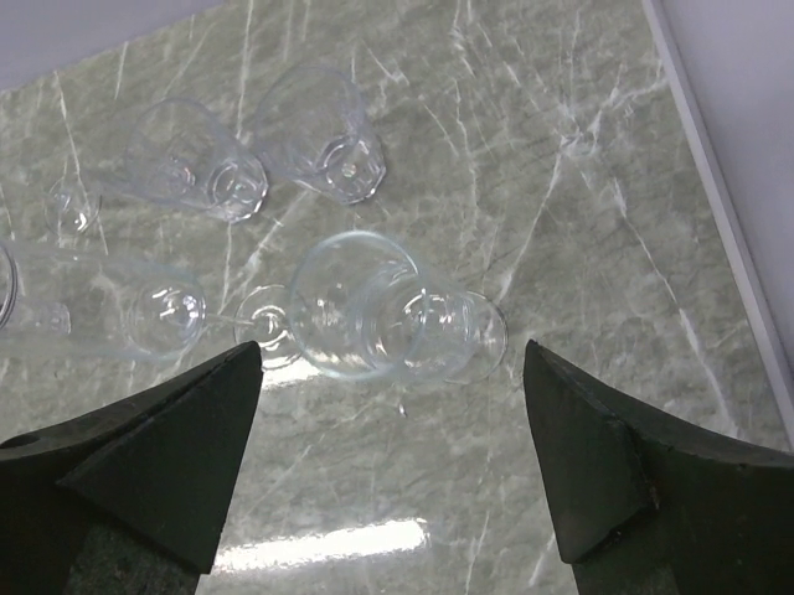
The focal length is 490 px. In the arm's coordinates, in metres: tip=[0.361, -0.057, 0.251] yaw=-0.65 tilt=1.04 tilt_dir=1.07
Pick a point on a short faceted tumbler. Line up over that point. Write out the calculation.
Short faceted tumbler: at (315, 136)
Going straight down, the gripper lands at: (478, 363)
Error right in the picture ≈ -0.141 m
Error up in the picture ≈ 0.200 m
Picture right, in the arm's axes = (cos(yaw), sin(yaw)) = (cos(-0.65), sin(-0.65)) = (0.796, -0.605)
Picture up, in the arm's axes = (-sin(yaw), cos(yaw)) = (0.605, 0.796)
Move = error right × picture right + error up × picture up = -0.141 × (0.796, -0.605) + 0.200 × (0.605, 0.796) = (0.009, 0.245) m
New position = tip + move = (0.361, -0.057) + (0.009, 0.245) = (0.370, 0.188) m
Length of the move = √(0.009² + 0.245²) = 0.245 m
Lined up before moving (within 0.02 m)? 0.245 ≥ 0.02, so no
